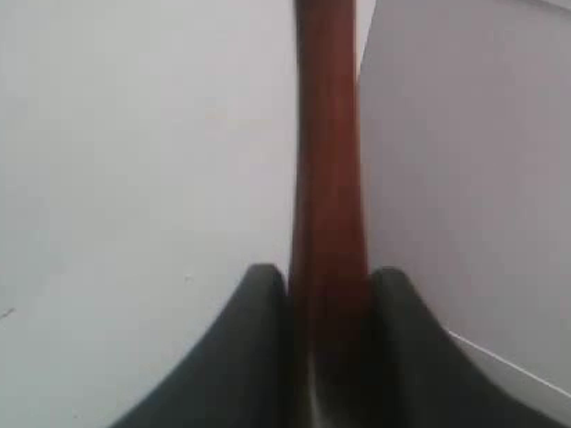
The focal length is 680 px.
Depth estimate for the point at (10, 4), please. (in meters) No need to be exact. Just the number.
0.22
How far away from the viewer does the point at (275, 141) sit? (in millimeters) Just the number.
422
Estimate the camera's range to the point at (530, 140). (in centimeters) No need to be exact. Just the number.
85
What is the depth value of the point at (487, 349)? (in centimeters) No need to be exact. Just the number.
105
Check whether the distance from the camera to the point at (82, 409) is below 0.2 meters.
Nope
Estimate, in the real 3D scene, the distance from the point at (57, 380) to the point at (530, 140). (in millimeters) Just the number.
692
